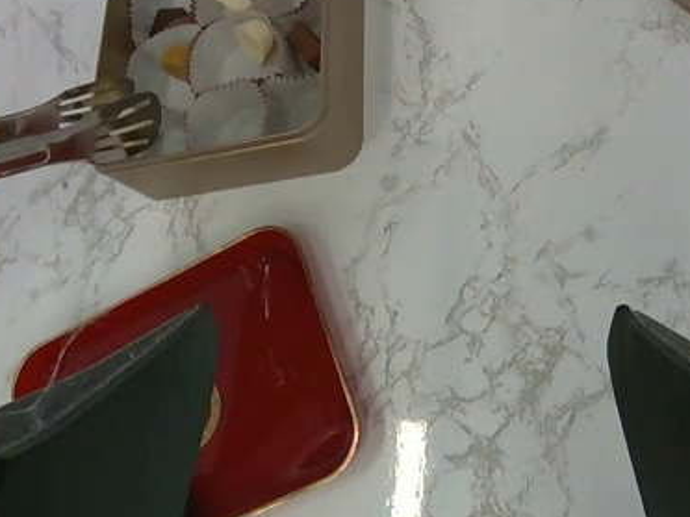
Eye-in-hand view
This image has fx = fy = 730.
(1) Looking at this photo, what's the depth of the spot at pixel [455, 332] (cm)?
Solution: 42.7 centimetres
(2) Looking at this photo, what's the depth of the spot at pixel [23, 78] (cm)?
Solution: 65.9 centimetres
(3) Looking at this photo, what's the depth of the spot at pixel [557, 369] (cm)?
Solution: 39.6 centimetres
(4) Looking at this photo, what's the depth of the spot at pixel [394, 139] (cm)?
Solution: 48.1 centimetres
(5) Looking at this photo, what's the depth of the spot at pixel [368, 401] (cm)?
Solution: 44.0 centimetres
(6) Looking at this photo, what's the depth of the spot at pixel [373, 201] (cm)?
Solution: 47.5 centimetres
